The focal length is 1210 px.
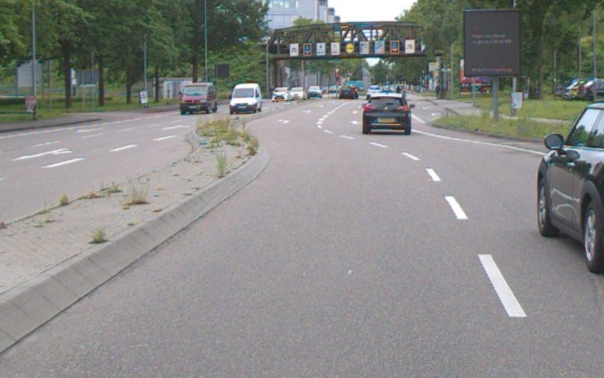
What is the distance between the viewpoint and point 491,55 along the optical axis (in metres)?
50.5

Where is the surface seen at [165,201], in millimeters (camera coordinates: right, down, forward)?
(-1575, 123, 14473)

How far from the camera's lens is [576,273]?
33.0 ft

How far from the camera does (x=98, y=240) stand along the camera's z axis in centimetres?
1078

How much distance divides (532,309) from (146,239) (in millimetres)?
4377

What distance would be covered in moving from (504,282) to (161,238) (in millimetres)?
3736

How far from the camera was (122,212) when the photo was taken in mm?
13116

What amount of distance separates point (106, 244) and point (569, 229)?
4376mm

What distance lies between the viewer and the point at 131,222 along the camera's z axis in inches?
477

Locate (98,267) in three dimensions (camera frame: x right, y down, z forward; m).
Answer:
(-1.56, 0.56, 9.65)

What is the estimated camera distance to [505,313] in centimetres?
813

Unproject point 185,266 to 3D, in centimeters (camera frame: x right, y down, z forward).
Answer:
(-97, 61, 1047)

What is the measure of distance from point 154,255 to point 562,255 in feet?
12.0

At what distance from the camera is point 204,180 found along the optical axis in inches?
679

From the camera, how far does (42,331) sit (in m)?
7.72

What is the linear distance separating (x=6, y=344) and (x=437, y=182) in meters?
12.7

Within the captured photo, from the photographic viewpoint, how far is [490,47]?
1990 inches
